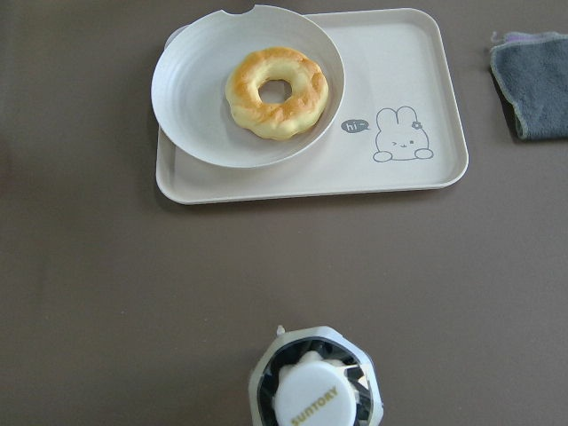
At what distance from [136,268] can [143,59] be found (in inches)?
9.65

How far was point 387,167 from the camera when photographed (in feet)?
1.348

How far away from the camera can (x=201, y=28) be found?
45.4 cm

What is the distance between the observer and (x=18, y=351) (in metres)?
0.366

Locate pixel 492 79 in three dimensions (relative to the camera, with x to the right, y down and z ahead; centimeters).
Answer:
(22.4, -14.3, 44.3)

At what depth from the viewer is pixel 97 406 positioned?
348 millimetres

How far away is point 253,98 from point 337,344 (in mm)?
284

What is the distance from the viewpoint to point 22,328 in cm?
37.3

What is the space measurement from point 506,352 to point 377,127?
0.790ft

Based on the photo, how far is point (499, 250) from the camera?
379mm

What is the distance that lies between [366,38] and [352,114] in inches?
3.99

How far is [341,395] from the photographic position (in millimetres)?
157

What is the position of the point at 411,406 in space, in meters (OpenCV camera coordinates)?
(0.104, 0.161, 0.337)

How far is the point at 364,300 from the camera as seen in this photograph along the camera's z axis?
0.369m

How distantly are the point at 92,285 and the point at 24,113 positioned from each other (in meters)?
0.220

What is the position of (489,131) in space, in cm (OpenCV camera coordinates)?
(21.0, -8.2, 42.1)

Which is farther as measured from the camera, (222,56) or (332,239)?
(222,56)

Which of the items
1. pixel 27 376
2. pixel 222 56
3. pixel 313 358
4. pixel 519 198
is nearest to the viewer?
pixel 313 358

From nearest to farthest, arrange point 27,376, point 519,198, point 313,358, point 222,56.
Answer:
1. point 313,358
2. point 27,376
3. point 519,198
4. point 222,56

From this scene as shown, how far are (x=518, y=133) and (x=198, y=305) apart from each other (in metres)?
0.358

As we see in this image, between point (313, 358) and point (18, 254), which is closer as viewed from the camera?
point (313, 358)

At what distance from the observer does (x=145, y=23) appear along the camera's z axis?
490 millimetres
